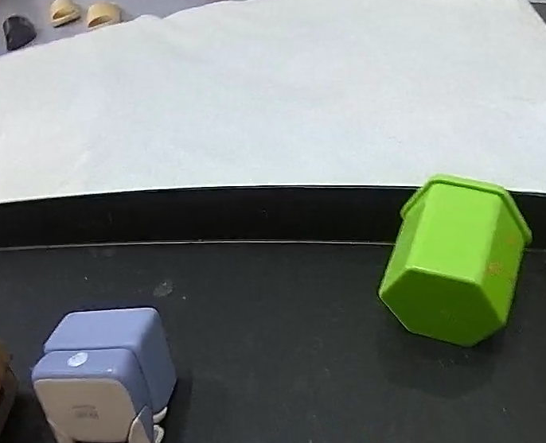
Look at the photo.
Operator: Who's closer to the camera, the surface at (102, 95) or the surface at (496, 280)?
A: the surface at (496, 280) B: the surface at (102, 95)
Robot: A
Operator: How far off is the surface at (221, 114) from whoever took this picture?
A: 18.8 centimeters B: 37.5 centimeters
Robot: B
Operator: Tell me how far it is between the surface at (423, 426) and the surface at (32, 71).
A: 30.5 centimeters B: 47.1 centimeters
Robot: B
